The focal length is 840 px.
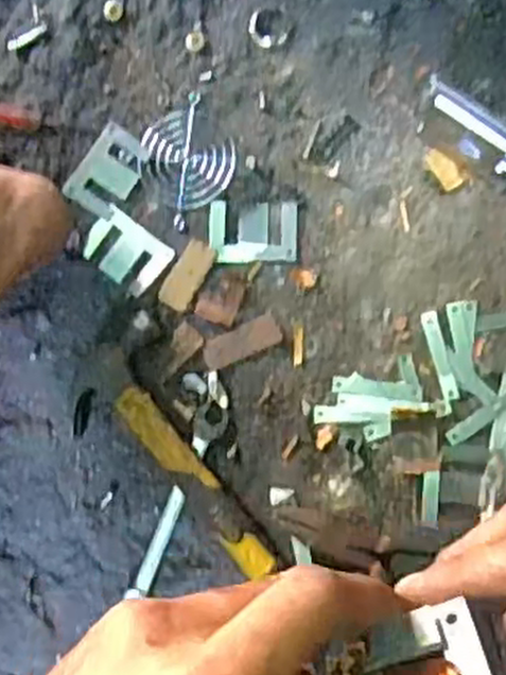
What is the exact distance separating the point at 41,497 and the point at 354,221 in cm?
31.4

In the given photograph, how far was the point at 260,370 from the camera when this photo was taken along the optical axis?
2.062 feet

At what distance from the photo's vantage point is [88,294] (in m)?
0.641

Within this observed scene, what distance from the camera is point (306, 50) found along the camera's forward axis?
2.129ft

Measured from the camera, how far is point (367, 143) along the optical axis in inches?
25.00

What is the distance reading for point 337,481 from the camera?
615 millimetres

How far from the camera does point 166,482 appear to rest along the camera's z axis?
630 mm

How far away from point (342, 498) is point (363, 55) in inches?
12.98

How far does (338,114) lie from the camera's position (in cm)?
64.0

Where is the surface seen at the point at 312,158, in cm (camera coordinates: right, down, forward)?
(4.4, -13.4, 63.8)

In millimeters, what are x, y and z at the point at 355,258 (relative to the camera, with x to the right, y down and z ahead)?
(76, -58, 629)

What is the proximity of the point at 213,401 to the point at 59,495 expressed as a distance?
0.449 ft

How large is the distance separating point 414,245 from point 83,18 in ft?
1.026

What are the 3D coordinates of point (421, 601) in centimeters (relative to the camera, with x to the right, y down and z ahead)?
(5.1, 8.0, 25.5)

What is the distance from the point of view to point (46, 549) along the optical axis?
633 millimetres

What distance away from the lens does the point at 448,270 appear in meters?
0.626

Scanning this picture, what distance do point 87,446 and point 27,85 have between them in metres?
0.287

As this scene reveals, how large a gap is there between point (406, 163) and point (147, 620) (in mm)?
480
